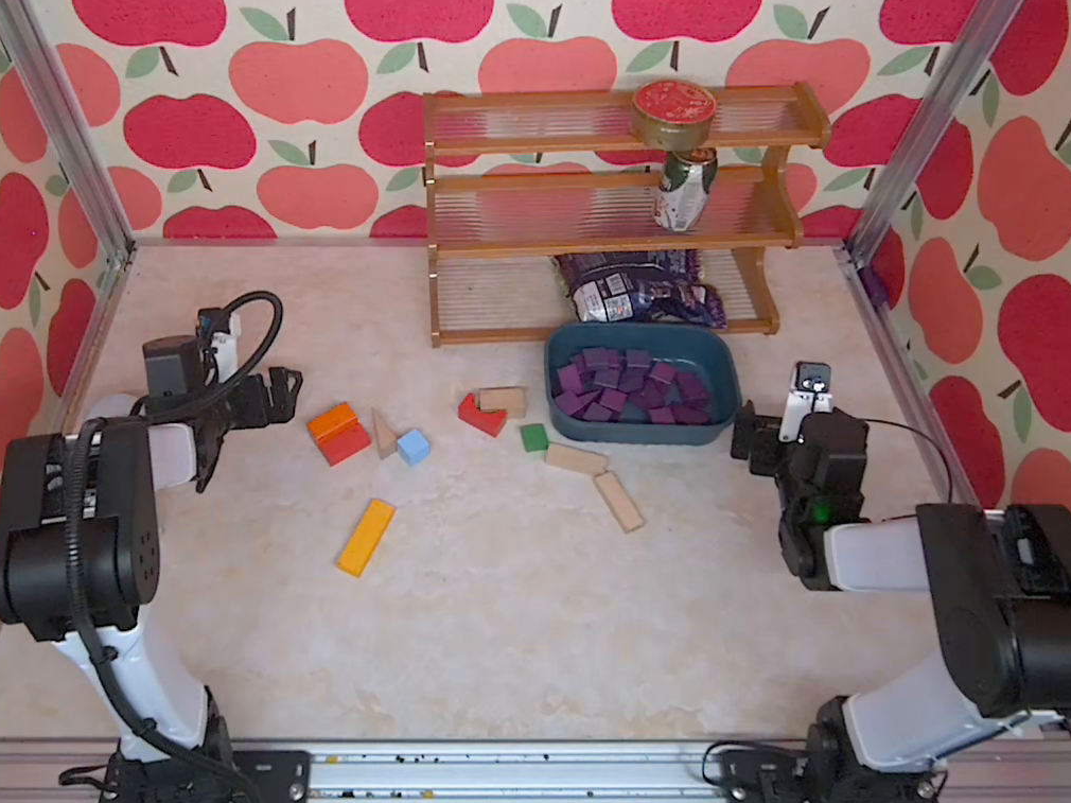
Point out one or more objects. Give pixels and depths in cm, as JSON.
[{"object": "purple wedge brick", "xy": [569, 382], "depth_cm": 104.0}, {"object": "red rectangular block", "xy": [338, 446], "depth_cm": 99.8}, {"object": "orange wooden shelf rack", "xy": [546, 208], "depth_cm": 121.8}, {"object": "purple snack bag", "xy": [608, 285], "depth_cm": 108.4}, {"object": "teal storage bin", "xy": [714, 352], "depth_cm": 103.5}, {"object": "tan short block", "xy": [514, 400], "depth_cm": 102.8}]
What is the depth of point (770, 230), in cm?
108.5
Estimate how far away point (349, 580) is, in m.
0.894
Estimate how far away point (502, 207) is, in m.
1.221
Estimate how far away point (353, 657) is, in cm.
84.4
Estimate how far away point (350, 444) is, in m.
1.001
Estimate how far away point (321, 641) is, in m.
0.855
